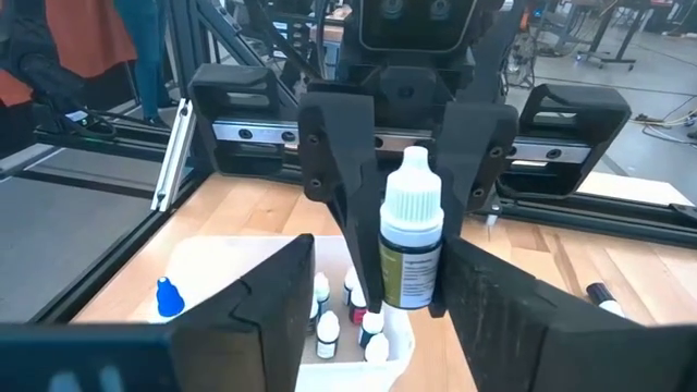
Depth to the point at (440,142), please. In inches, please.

5.3

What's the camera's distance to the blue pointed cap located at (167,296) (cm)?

20.6

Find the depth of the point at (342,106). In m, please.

0.134

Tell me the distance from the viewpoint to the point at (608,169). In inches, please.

99.5

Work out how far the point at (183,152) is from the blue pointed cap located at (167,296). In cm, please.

30.3

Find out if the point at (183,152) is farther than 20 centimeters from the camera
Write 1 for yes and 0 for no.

1

